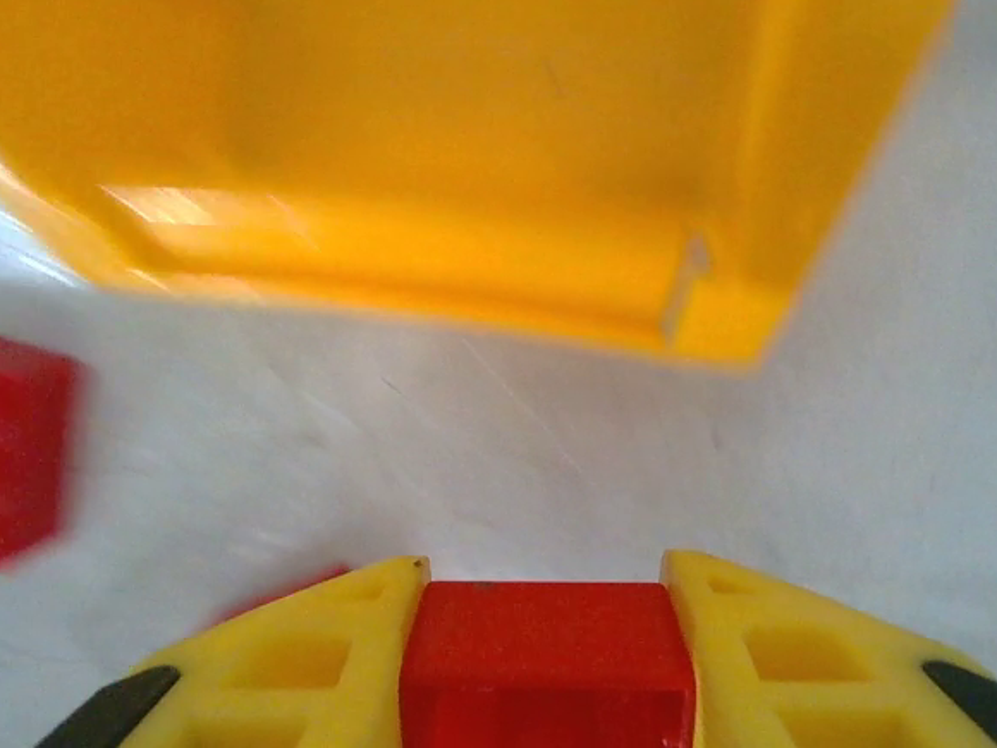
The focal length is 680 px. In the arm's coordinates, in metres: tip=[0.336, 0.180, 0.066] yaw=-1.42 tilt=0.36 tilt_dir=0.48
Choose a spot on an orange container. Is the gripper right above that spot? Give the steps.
Orange container: pixel (507, 129)
Spot straight below the gripper: (544, 592)
Offset right in the image ≈ -0.011 m
Offset up in the image ≈ 0.072 m
Image right, in the arm's axes = (cos(yaw), sin(yaw)) = (cos(-1.42), sin(-1.42)) = (0.150, -0.989)
Image up, in the arm's axes = (-sin(yaw), cos(yaw)) = (0.989, 0.150)
Move = offset right · image right + offset up · image up = -0.011 · (0.150, -0.989) + 0.072 · (0.989, 0.150) = (0.070, 0.022) m
New position = tip + move = (0.336, 0.180) + (0.070, 0.022) = (0.406, 0.202) m
Distance to move = √(0.070² + 0.022²) = 0.073 m
Lined up (within 0.02 m)? 0.073 ≥ 0.02, so no
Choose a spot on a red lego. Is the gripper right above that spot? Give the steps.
Red lego: pixel (545, 688)
Spot straight below the gripper: (544, 592)
Offset right in the image ≈ 0.004 m
Offset up in the image ≈ 0.005 m, after correcting for the viewing angle (in raw pixels, the point is below the landing spot)
Image right, in the arm's axes = (cos(yaw), sin(yaw)) = (cos(-1.42), sin(-1.42)) = (0.150, -0.989)
Image up, in the arm's axes = (-sin(yaw), cos(yaw)) = (0.989, 0.150)
Move = offset right · image right + offset up · image up = 0.004 · (0.150, -0.989) + 0.005 · (0.989, 0.150) = (0.006, -0.003) m
New position = tip + move = (0.336, 0.180) + (0.006, -0.003) = (0.342, 0.177) m
Distance to move = √(0.006² + (-0.003)²) = 0.007 m
Lined up (within 0.02 m)? 0.007 < 0.02, so yes
